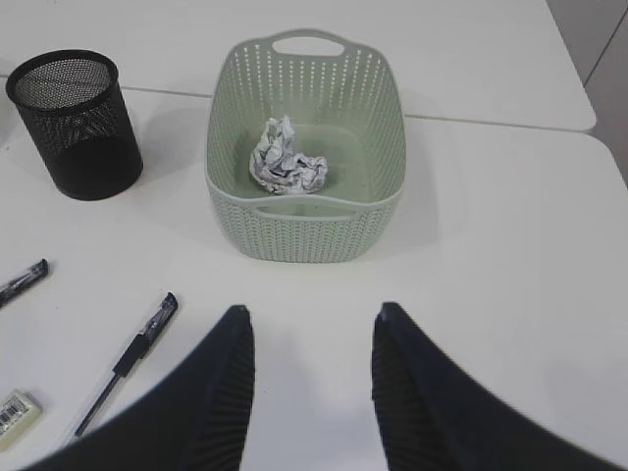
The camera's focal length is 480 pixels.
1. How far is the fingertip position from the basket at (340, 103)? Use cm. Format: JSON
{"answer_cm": 40.6}
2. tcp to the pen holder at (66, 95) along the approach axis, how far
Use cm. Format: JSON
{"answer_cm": 35.1}
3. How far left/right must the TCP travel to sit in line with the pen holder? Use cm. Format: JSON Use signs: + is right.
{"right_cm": -21.5}
